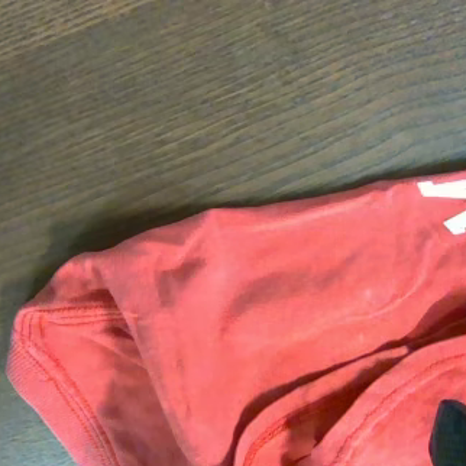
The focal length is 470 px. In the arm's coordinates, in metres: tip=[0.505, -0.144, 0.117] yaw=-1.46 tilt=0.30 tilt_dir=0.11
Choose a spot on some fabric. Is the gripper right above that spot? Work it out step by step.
Fabric: at (243, 349)
Where the gripper would land: (205, 306)
Error right in the picture ~ 0.016 m
Error up in the picture ~ -0.021 m
Picture right, in the arm's axes = (cos(yaw), sin(yaw)) = (cos(-1.46), sin(-1.46)) = (0.111, -0.994)
Picture up, in the arm's axes = (-sin(yaw), cos(yaw)) = (0.994, 0.111)
Move = error right * picture right + error up * picture up = 0.016 * (0.111, -0.994) + (-0.021) * (0.994, 0.111) = (-0.019, -0.018) m
Goal = tip + move = (0.505, -0.144) + (-0.019, -0.018) = (0.486, -0.162) m
Length of the move = sqrt((-0.019)**2 + (-0.018)**2) = 0.026 m
Lined up (within 0.02 m)? 0.026 >= 0.02, so no
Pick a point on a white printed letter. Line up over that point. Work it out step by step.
White printed letter: at (462, 188)
Where the gripper would land: (205, 306)
Error right in the picture ~ 0.108 m
Error up in the picture ~ 0.048 m
Picture right, in the arm's axes = (cos(yaw), sin(yaw)) = (cos(-1.46), sin(-1.46)) = (0.111, -0.994)
Picture up, in the arm's axes = (-sin(yaw), cos(yaw)) = (0.994, 0.111)
Move = error right * picture right + error up * picture up = 0.108 * (0.111, -0.994) + 0.048 * (0.994, 0.111) = (0.060, -0.102) m
Goal = tip + move = (0.505, -0.144) + (0.060, -0.102) = (0.565, -0.246) m
Length of the move = sqrt(0.060**2 + (-0.102)**2) = 0.118 m
Lined up before the move (within 0.02 m)? 0.118 >= 0.02, so no
